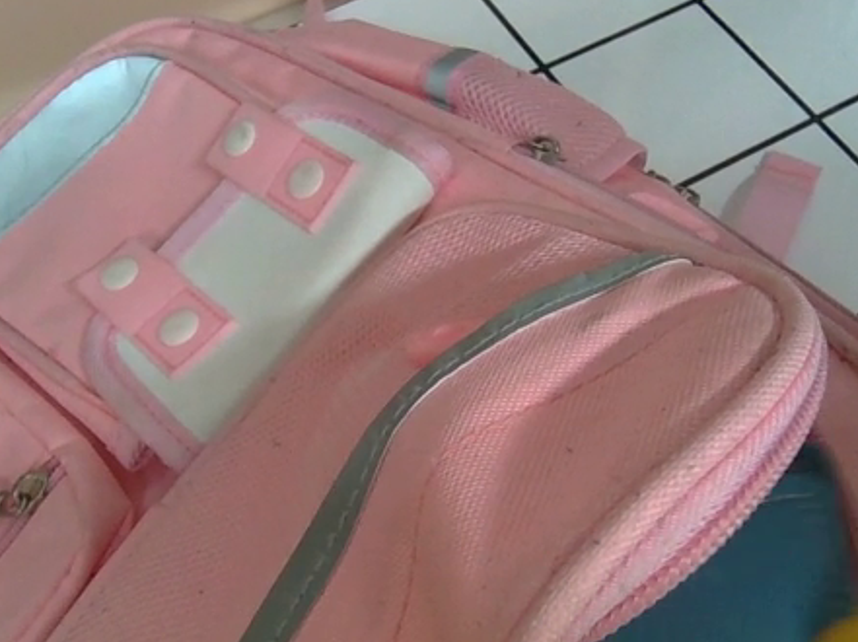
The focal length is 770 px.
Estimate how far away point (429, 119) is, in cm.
24.8
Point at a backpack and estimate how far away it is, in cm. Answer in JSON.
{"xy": [176, 366], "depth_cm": 22.6}
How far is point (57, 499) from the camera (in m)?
0.232
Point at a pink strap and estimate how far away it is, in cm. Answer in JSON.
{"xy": [769, 207], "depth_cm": 36.1}
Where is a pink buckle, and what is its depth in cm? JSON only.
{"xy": [275, 162], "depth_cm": 24.7}
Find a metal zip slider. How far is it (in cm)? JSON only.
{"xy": [20, 499], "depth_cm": 23.5}
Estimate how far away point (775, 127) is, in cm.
38.5
